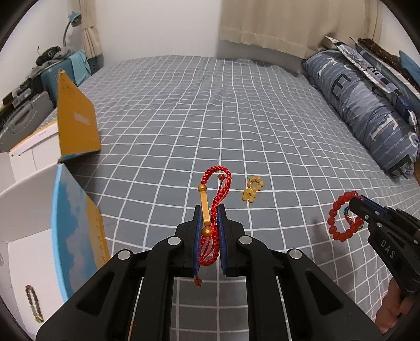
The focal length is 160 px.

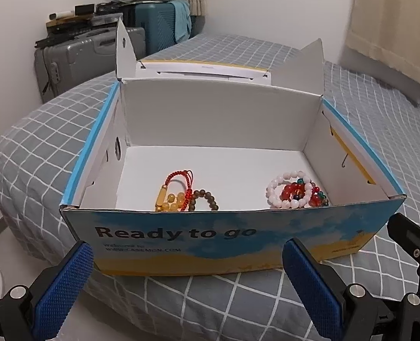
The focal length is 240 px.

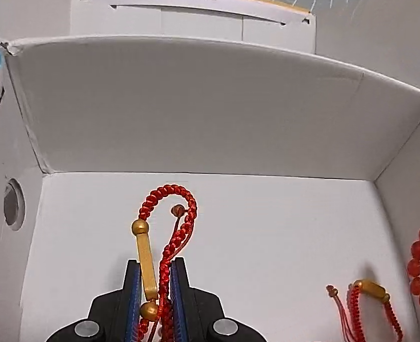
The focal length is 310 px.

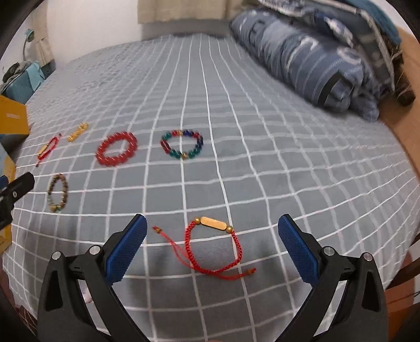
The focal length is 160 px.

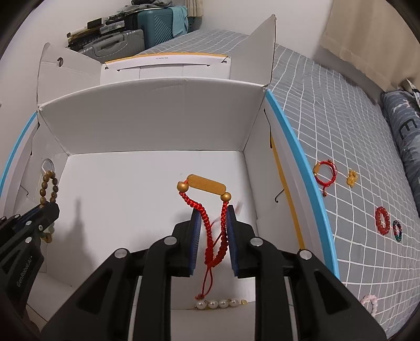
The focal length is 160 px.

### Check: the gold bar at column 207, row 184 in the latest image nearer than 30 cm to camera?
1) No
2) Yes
2

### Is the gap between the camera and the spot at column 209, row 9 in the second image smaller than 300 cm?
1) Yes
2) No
1

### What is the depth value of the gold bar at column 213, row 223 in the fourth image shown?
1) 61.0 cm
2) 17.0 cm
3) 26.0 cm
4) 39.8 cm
2

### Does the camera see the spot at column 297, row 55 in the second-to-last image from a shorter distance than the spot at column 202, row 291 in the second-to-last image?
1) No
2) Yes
1

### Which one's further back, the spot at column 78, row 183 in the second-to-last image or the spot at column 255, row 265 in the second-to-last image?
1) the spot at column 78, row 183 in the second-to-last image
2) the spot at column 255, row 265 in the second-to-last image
1

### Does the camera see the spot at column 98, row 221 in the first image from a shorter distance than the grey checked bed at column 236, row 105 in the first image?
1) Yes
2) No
1

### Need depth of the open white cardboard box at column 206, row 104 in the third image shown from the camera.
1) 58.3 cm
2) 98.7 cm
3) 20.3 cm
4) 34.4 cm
3

